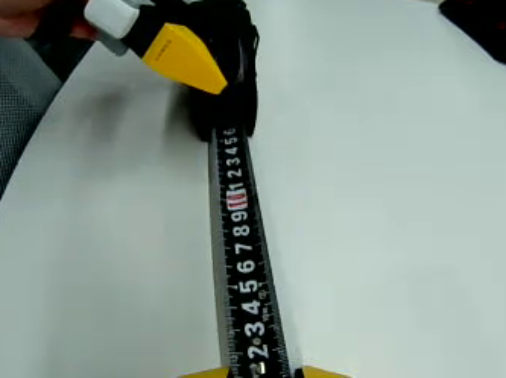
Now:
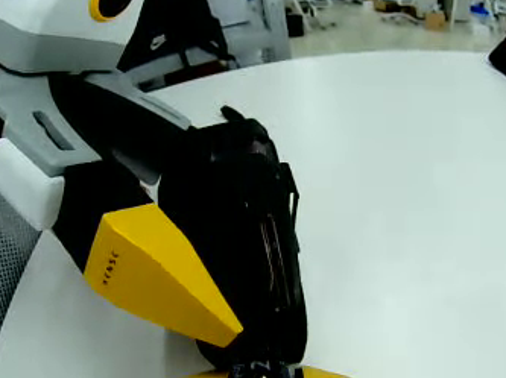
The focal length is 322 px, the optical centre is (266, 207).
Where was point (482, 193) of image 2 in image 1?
[398, 78]
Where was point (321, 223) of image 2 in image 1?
[277, 79]
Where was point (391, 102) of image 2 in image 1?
[342, 22]
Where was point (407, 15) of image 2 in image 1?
out of view
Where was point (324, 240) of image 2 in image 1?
[278, 86]
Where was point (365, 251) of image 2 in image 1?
[305, 93]
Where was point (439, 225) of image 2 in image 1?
[360, 87]
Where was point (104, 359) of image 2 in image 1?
[117, 151]
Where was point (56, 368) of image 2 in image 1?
[76, 165]
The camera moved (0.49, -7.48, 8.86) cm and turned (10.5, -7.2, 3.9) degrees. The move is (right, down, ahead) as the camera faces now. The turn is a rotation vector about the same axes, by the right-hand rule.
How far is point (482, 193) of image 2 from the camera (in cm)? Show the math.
Same point in image 1: (398, 78)
Lens distortion: too large to triangulate
Depth by eye ≈ 18.8 cm
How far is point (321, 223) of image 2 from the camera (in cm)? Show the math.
Same point in image 1: (277, 79)
Lens distortion: too large to triangulate
Depth by eye ≈ 19.4 cm
